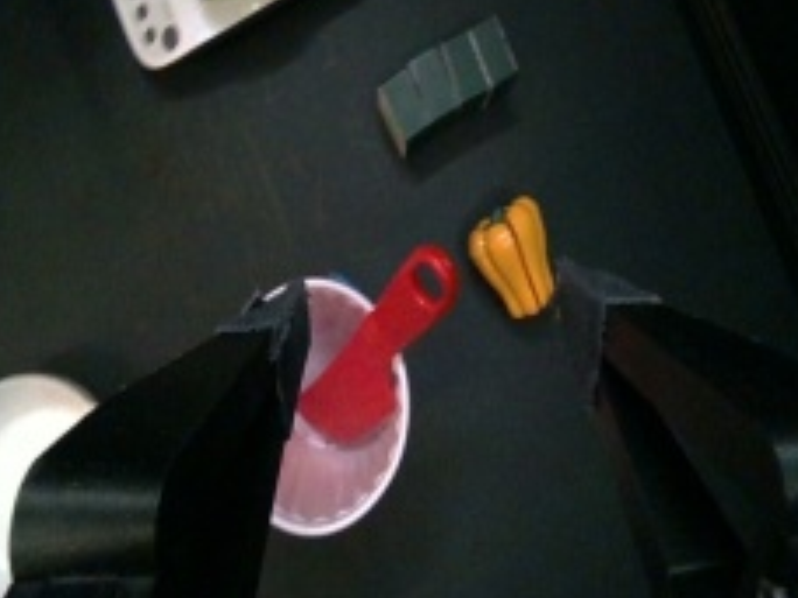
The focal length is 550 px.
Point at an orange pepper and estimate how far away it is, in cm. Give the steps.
Pixel: (516, 253)
Edge pixels: (479, 266), (547, 253)
Apparent span = √((547 - 479)² + (266 - 253)²) = 69 px
Real span ≈ 4.7 cm
Depth = focal length · real span / apparent span = 550 · 4.7 / 69 = 37.5 cm
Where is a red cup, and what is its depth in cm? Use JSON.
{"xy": [337, 487], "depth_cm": 31.5}
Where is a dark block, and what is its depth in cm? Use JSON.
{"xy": [446, 85], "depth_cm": 38.7}
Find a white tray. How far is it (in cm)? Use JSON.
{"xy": [145, 8], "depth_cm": 39.5}
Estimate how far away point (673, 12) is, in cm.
43.8
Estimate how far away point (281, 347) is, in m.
0.121
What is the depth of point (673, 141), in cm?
42.7
